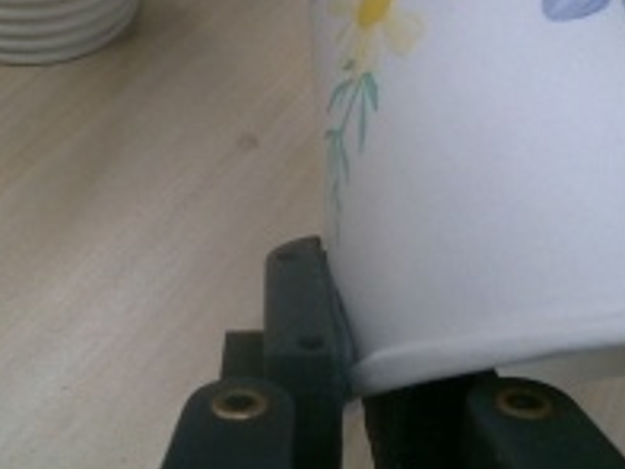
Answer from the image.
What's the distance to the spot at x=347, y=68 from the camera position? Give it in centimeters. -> 9.5 cm
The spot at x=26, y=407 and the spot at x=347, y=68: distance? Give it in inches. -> 4.0 in
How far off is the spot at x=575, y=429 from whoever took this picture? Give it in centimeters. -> 6.8 cm
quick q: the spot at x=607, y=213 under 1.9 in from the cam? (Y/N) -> N
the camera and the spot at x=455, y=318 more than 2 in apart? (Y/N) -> Y
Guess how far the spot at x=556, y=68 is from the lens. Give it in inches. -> 3.0 in
